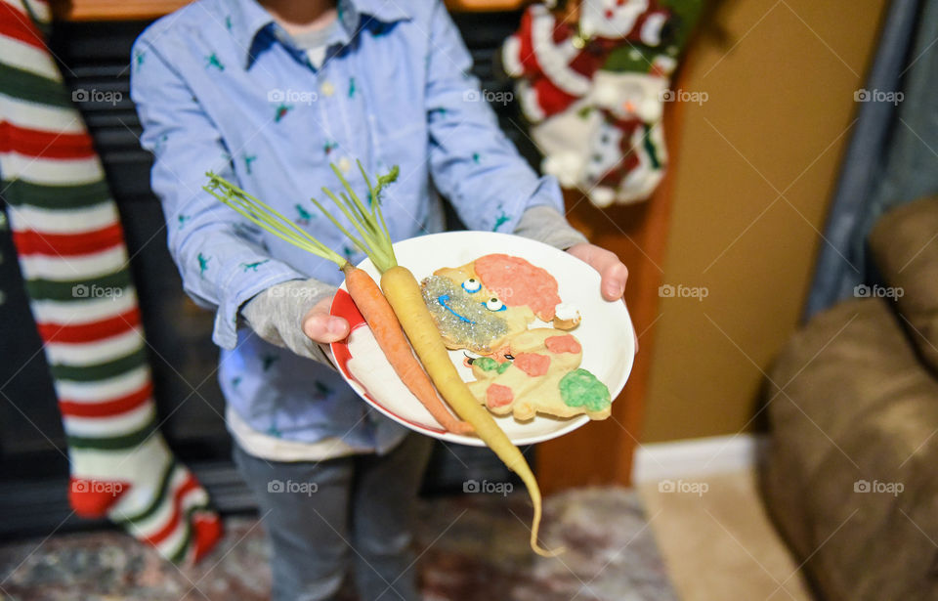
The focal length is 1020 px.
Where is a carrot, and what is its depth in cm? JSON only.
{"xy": [427, 329], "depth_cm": 69.5}
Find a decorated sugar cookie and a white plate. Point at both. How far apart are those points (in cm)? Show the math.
Decorated sugar cookie: pixel (492, 301), depth: about 72.0 cm
White plate: pixel (464, 249), depth: about 75.7 cm
Gap in the image plane: about 4.3 cm
Depth gap = 75.7 - 72.0 = 3.7 cm
Straight-line distance = sqrt(gap in the image plane^2 + depth gap^2) = sqrt(4.3^2 + 3.7^2) = 5.7 cm
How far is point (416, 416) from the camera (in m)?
0.671
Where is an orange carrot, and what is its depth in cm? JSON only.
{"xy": [397, 345], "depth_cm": 69.2}
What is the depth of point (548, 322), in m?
0.722
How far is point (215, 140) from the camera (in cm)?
76.2
